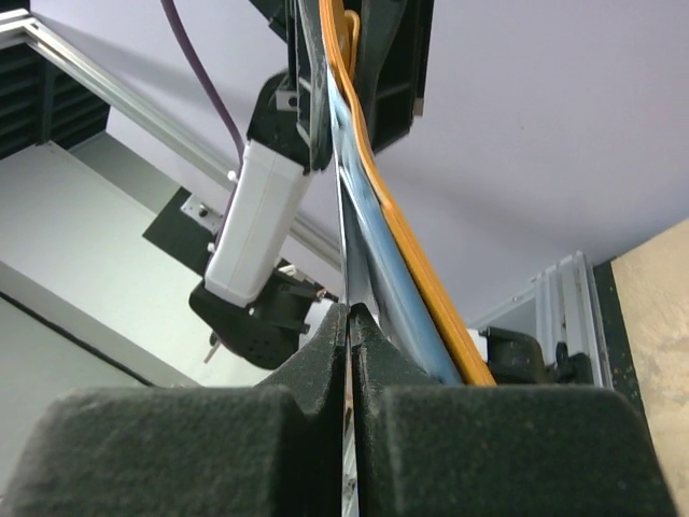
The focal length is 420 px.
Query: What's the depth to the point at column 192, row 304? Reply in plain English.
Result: The point at column 192, row 304 sits about 44.0 centimeters away.
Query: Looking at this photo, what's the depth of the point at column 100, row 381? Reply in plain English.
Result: Looks like 261.3 centimeters.
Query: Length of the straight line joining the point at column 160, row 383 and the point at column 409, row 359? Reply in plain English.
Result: My estimate is 302.9 centimeters.
